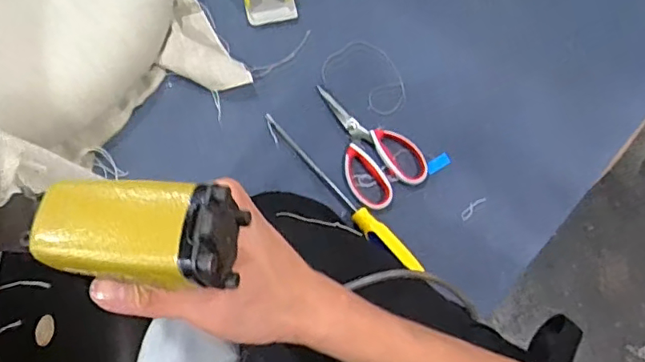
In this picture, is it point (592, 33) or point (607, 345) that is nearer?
point (592, 33)

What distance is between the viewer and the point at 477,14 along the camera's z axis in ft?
2.629

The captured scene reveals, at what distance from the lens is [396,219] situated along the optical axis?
0.729m

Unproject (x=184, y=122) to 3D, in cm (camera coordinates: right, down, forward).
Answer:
(-19.4, -8.2, 75.0)

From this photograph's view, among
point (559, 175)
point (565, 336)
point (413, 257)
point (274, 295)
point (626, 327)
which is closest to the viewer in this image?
point (274, 295)

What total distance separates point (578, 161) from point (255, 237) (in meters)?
0.635

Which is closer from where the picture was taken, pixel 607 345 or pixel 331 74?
pixel 331 74

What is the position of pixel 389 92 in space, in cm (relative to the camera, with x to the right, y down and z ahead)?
(9.4, -12.7, 77.8)

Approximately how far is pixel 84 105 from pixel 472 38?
0.545 metres

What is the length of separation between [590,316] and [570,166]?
85.9 cm

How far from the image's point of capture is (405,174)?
0.745 metres

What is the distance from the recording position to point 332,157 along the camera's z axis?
2.440 feet

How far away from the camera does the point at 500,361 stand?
34.6 centimetres

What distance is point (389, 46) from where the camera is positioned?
0.786m

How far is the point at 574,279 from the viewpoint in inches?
58.80

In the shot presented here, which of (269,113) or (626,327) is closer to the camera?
(269,113)

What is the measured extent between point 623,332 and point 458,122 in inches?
39.74

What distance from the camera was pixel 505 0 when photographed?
2.691 ft

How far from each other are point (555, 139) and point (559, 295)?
2.759 ft

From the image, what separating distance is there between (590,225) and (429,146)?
98.6cm

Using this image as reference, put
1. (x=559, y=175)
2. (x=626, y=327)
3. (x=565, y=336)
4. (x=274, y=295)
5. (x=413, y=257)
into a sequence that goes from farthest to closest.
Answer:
(x=626, y=327)
(x=559, y=175)
(x=413, y=257)
(x=565, y=336)
(x=274, y=295)

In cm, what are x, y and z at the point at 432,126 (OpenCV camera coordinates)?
(15.1, -7.5, 75.7)

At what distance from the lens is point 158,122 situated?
74.7 centimetres
